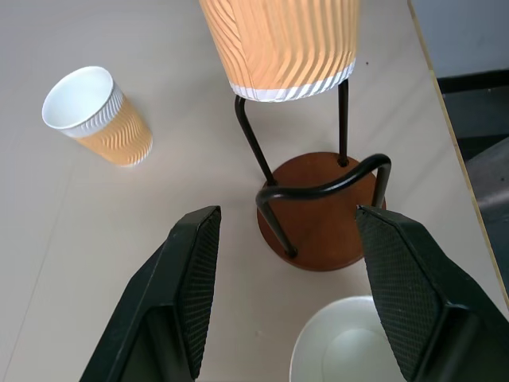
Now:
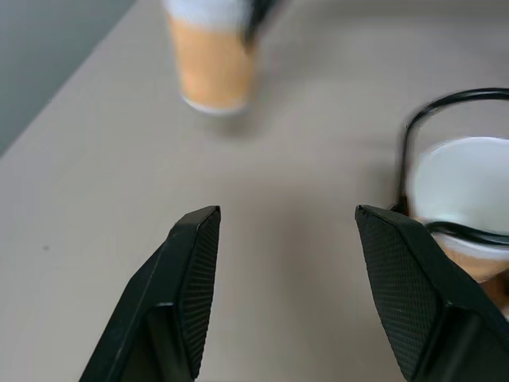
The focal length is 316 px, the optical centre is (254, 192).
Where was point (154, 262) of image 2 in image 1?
on the gripper
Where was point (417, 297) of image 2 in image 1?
on the gripper
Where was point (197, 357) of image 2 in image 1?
on the gripper
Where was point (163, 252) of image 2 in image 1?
on the gripper
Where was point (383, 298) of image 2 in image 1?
on the gripper
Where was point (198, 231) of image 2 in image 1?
on the gripper
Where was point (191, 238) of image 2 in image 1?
on the gripper
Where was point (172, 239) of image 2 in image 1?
on the gripper
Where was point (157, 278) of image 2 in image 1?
on the gripper
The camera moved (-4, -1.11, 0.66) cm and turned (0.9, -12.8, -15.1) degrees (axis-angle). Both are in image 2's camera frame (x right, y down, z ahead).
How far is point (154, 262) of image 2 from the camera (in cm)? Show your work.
Match in image 1: it moves with the camera, so can't triangulate
Depth ≈ 6.9 cm
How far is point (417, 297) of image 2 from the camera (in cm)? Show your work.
Match in image 1: it moves with the camera, so can't triangulate
Depth ≈ 6.5 cm
